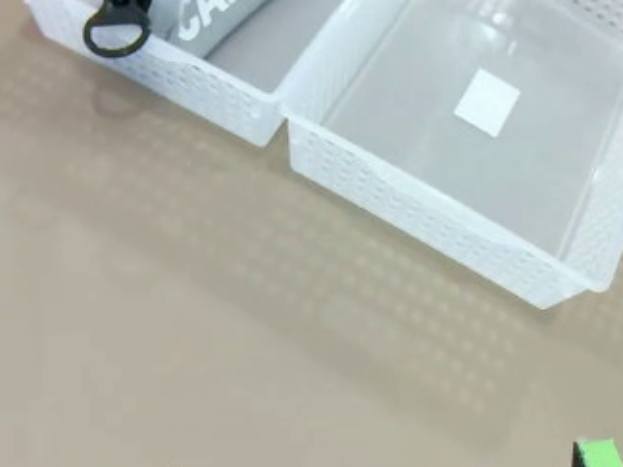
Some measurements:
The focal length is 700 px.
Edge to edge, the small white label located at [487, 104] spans 3.5 cm.
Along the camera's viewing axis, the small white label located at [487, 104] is 48.8 cm out.
